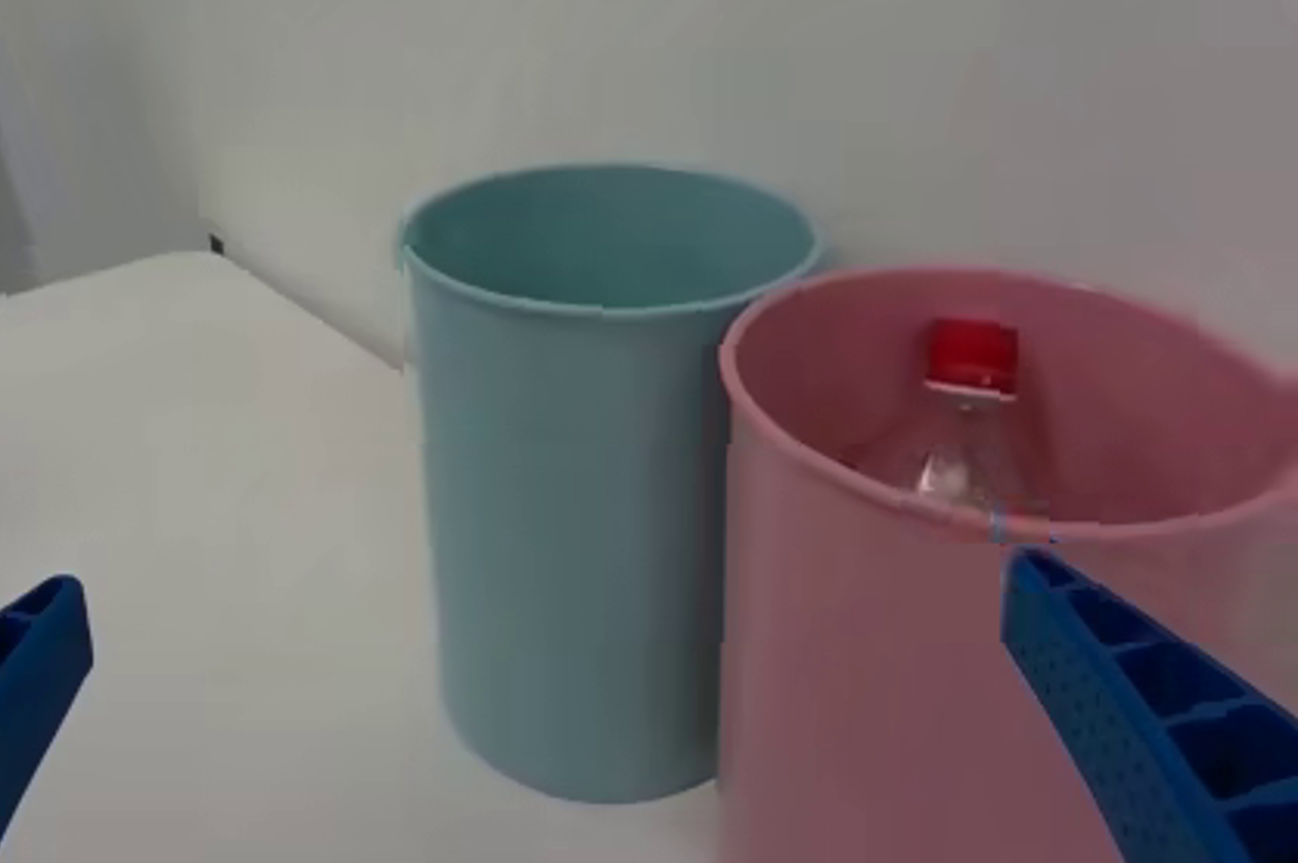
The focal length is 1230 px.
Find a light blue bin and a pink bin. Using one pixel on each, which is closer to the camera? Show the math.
Light blue bin: at (576, 426), depth ~ 42.7 cm
Pink bin: at (895, 849), depth ~ 35.0 cm
Comparison: 35.0 < 42.7
Closer: pink bin
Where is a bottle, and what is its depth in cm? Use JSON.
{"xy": [970, 426], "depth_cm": 42.3}
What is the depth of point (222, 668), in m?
0.575
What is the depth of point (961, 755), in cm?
32.8
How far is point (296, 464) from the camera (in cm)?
74.8
